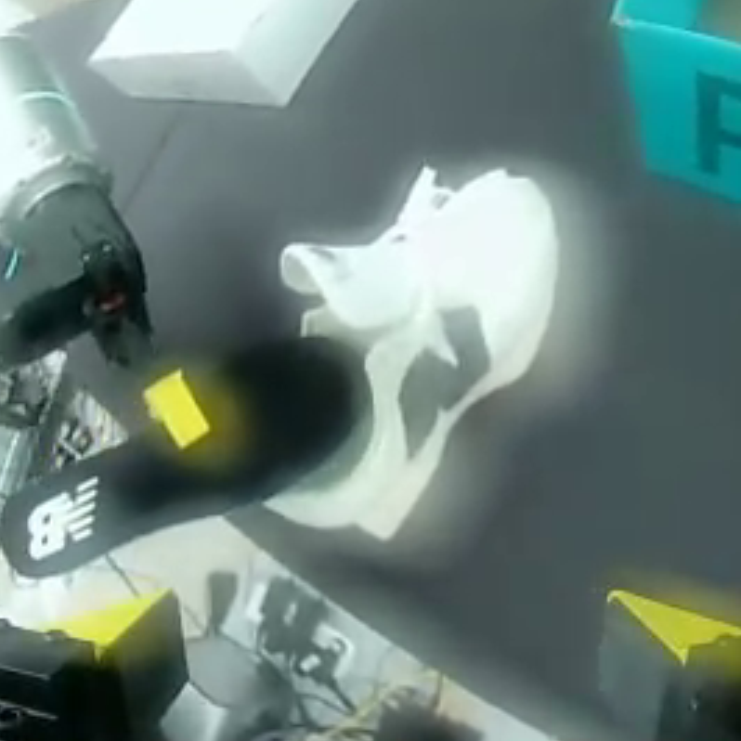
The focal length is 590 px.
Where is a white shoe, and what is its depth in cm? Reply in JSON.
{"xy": [447, 299], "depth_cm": 36.7}
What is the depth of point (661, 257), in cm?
38.5
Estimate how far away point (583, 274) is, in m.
0.410
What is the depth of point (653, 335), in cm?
37.8
